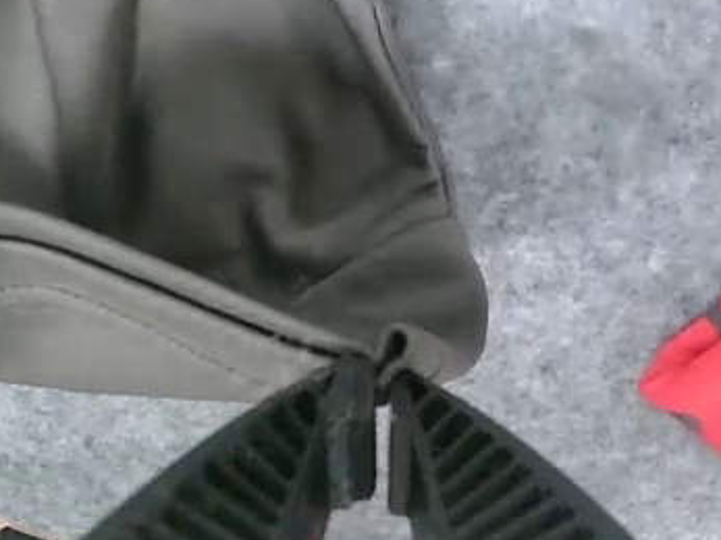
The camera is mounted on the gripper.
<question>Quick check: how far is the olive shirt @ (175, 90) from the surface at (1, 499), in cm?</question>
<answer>About 12.5cm apart.</answer>
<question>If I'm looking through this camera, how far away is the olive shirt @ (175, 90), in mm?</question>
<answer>It's roughly 209mm from the lens.</answer>
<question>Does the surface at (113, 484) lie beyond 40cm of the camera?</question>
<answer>no</answer>
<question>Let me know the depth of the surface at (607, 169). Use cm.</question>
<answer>Depth: 21.3cm.</answer>
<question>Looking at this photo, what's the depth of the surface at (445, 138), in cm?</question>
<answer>Maybe 21.2cm.</answer>
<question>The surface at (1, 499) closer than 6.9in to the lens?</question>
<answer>no</answer>
